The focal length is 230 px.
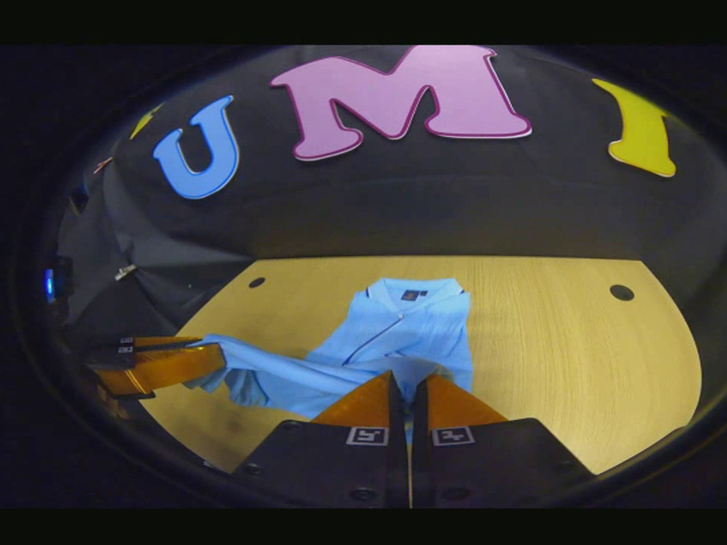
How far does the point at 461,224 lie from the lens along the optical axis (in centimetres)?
42.0

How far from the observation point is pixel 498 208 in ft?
1.162

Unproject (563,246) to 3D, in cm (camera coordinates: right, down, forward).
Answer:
(43.6, -8.1, 35.7)

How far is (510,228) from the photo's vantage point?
1.254 ft

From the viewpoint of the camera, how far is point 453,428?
0.200 feet

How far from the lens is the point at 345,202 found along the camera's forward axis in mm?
440

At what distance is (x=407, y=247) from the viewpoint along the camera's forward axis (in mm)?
524

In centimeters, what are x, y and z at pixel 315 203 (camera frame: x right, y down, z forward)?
(-10.6, -16.6, 45.6)

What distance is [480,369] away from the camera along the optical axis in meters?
0.252

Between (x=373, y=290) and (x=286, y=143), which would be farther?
(x=373, y=290)

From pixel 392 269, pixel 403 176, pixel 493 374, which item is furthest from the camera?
pixel 392 269

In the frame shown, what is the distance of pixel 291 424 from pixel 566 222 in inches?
20.74

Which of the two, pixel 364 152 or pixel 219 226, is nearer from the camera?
pixel 364 152

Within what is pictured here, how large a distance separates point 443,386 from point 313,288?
0.448 meters

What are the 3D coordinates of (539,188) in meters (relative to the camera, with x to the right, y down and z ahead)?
(0.290, -0.180, 0.277)

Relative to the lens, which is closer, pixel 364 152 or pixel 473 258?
pixel 364 152

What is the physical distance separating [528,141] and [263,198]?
533 millimetres

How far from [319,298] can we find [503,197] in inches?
16.92

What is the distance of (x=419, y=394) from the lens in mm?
101

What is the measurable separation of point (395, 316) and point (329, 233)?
11.32 inches

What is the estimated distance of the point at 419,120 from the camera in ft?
0.818

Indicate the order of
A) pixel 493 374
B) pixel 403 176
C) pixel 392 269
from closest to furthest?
pixel 493 374 < pixel 403 176 < pixel 392 269

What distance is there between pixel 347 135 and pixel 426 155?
0.431ft
